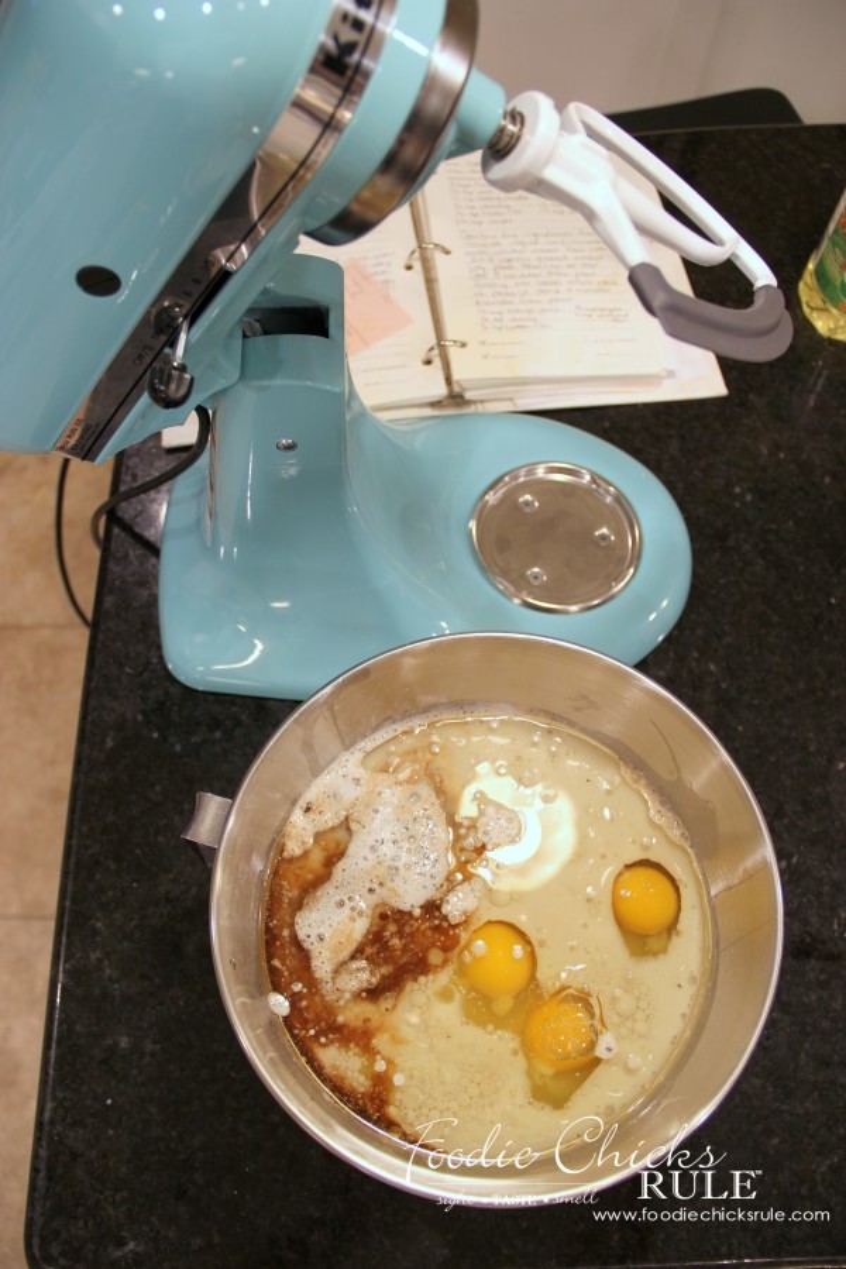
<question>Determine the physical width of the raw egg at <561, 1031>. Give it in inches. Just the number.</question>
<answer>1.4</answer>
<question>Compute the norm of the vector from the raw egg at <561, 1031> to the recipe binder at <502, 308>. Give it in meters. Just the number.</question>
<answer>0.451</answer>
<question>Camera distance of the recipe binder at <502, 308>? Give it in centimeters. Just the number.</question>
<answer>88.6</answer>
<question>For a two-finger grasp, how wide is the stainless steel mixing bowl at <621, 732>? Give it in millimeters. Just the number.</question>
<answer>238</answer>
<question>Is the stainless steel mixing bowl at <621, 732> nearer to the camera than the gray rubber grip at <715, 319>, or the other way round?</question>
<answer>gray rubber grip</answer>
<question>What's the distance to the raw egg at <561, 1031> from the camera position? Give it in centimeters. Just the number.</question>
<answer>62.5</answer>
